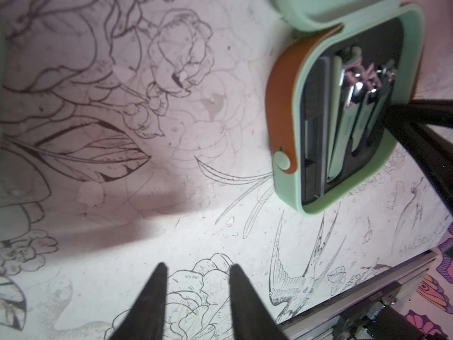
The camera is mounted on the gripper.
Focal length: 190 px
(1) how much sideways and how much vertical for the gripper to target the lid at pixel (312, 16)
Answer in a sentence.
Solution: 5.3 cm right and 10.7 cm up should do it.
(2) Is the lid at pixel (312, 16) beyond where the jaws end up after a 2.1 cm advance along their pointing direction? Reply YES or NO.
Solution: YES.
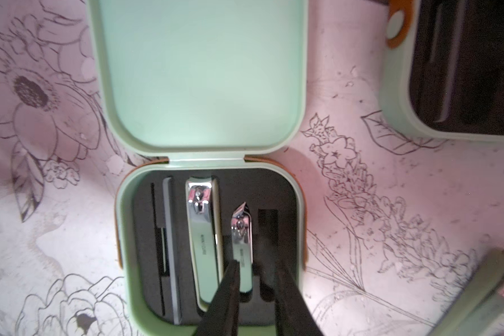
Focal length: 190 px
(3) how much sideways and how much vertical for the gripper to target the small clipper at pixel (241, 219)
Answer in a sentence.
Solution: 1.0 cm left and 0.8 cm up should do it.
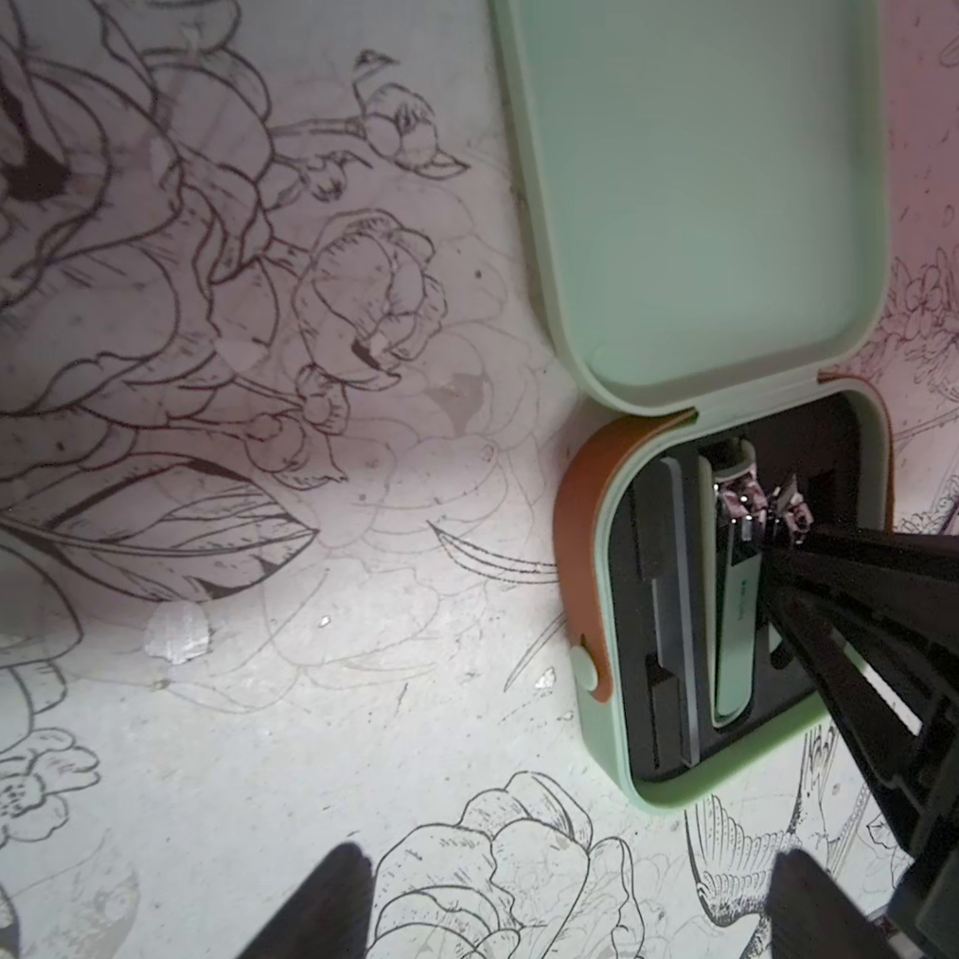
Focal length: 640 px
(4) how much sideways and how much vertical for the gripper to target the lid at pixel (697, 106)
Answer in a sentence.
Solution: 2.9 cm right and 10.3 cm up should do it.
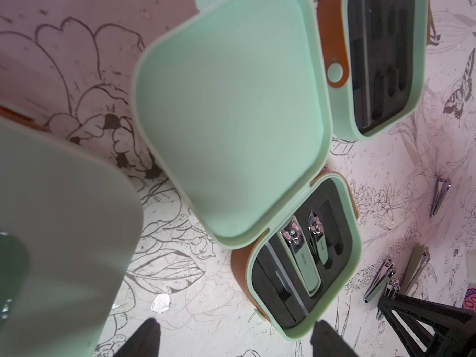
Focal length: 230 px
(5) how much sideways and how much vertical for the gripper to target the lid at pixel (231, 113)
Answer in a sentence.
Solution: 0.3 cm left and 7.3 cm up should do it.
